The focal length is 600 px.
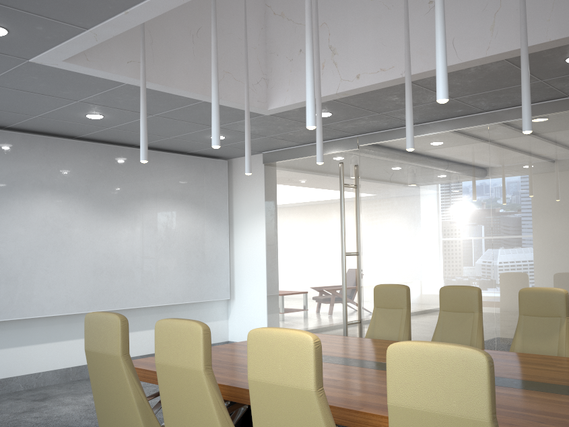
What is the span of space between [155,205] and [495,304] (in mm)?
5305

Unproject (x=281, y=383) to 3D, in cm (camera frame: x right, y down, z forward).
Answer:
(-1, 80, 278)

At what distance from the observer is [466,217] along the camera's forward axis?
25.4ft

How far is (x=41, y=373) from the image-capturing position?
26.9ft

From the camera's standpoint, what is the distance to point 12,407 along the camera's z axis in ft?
23.3

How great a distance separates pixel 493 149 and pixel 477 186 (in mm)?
501

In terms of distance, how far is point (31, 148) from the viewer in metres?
8.12

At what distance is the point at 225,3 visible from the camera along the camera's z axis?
6822 millimetres

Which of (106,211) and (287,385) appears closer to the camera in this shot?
(287,385)

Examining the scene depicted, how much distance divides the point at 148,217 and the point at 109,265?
3.34ft

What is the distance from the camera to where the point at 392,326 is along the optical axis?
6328 millimetres

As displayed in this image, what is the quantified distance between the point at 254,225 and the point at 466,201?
397 cm

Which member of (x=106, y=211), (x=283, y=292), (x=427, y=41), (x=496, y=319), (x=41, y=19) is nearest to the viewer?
(x=41, y=19)

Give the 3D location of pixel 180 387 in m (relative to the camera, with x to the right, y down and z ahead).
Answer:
(-0.59, 0.98, 3.34)

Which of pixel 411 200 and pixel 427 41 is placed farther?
pixel 411 200

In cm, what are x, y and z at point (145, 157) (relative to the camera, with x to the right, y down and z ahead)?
(-127, -51, 549)

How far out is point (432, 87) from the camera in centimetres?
640

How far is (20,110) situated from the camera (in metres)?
7.05

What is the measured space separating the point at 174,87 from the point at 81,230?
3.33m

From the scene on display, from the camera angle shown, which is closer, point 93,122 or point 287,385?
point 287,385

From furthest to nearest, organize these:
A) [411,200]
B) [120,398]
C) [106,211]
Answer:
[106,211]
[411,200]
[120,398]

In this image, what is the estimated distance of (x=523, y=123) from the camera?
176 inches

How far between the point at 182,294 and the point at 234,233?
1567 millimetres
